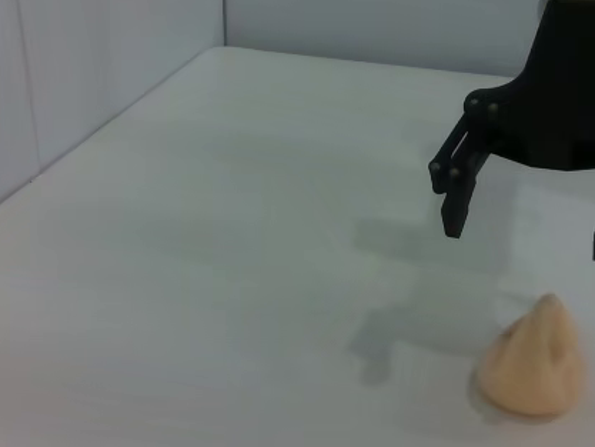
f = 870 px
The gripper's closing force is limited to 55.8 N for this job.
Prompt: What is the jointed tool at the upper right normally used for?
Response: Gripping and picking up objects

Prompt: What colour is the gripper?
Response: Black

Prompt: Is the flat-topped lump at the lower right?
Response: There is a lump at the lower right, but its top is pointed, not flat.

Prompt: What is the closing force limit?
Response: 55.8 N

Prompt: Does the gap between the lens and the spot at pixel <532, 360> exceed 23 cm?
Response: yep

